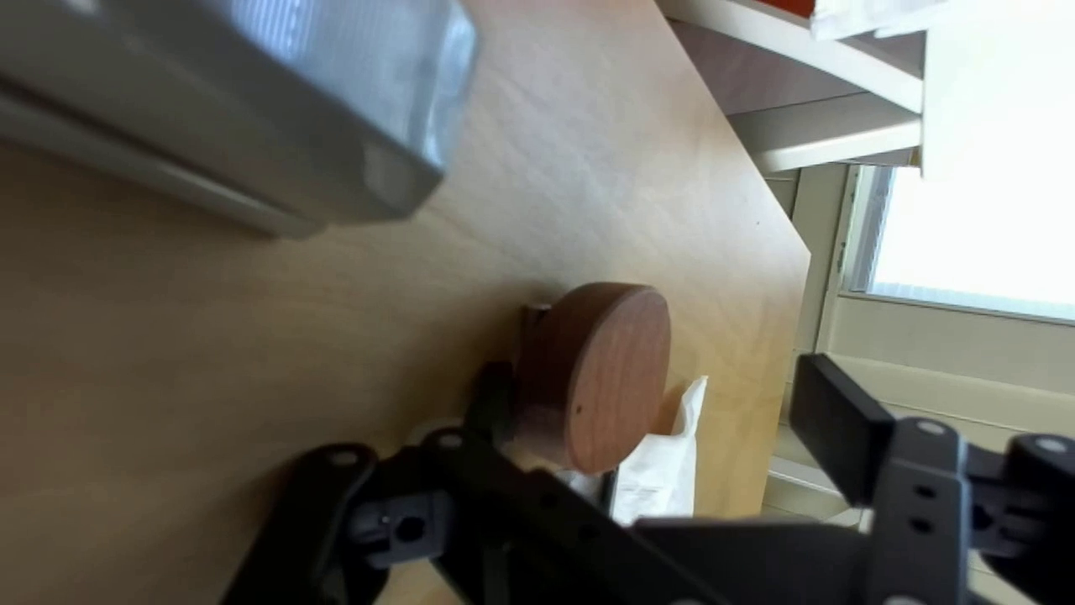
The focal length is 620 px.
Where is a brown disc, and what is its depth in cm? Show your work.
Location: (618, 382)
Opposite edges: (573, 468), (604, 282)
Size in pixels = √((604 - 573)² + (468 - 282)²) = 189 px
Real size ≈ 5.0 cm
Depth = focal length · real size / size in pixels = 620 · 5.0 / 189 = 16.4 cm
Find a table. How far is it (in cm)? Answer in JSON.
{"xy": [210, 352], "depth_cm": 9.8}
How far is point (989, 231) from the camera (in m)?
1.065
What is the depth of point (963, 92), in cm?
36.0
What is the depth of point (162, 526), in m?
0.096
